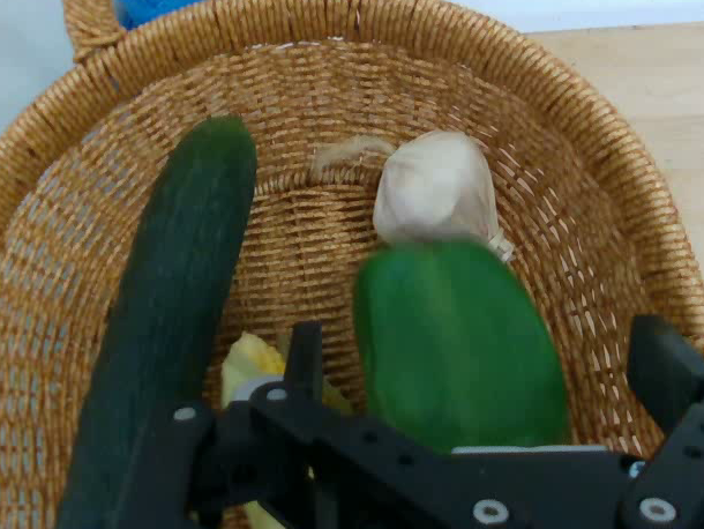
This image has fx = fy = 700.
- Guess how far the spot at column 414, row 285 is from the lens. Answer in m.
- Maybe 0.213 metres.
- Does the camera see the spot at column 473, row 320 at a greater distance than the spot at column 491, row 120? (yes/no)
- No.
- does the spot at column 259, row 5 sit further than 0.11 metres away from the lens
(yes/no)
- Yes.
